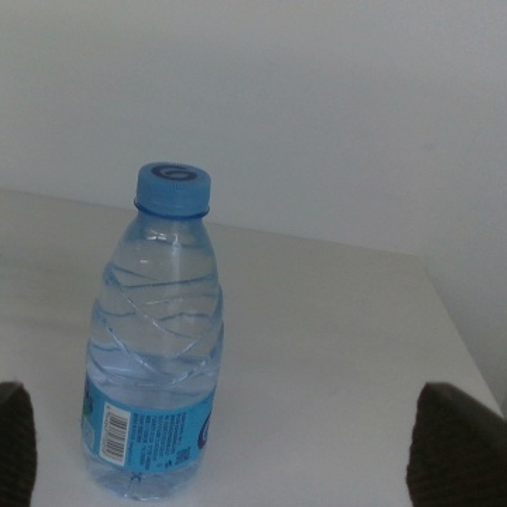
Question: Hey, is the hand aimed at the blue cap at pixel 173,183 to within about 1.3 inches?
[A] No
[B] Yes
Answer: [B] Yes

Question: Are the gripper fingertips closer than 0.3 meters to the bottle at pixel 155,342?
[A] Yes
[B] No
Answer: [A] Yes

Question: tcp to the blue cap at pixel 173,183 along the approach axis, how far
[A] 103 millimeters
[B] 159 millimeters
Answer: [B] 159 millimeters

